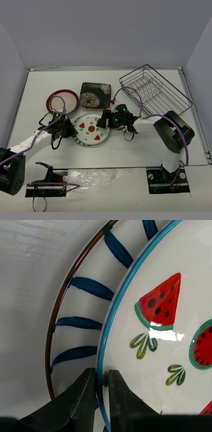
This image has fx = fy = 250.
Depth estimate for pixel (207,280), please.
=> roughly 16 cm
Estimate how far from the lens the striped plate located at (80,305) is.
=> roughly 14 cm
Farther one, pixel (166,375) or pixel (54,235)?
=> pixel (166,375)
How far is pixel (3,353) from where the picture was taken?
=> roughly 13 cm
